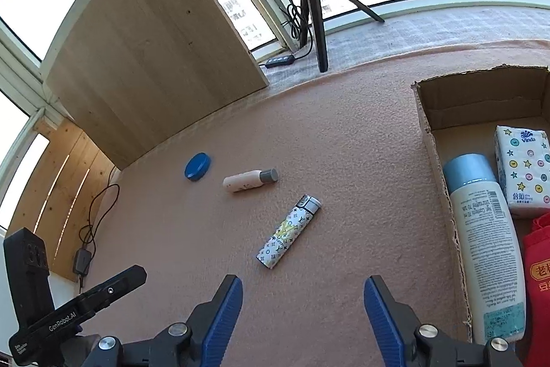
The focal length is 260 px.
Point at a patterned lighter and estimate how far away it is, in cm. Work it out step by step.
Position in the image: (290, 228)
Edges: (262, 263), (314, 198)
Size in pixels = sqrt((314 - 262)^2 + (263 - 198)^2) = 83 px
Physical size ≈ 8.2 cm
Depth = focal length * physical size / size in pixels = 260 * 8.2 / 83 = 25.7 cm
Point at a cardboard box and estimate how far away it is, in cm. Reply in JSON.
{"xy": [460, 109], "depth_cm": 20.1}
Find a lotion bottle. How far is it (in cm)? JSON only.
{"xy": [483, 220], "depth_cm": 14.3}
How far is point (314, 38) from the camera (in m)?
0.344
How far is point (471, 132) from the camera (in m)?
0.209
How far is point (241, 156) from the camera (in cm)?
35.6
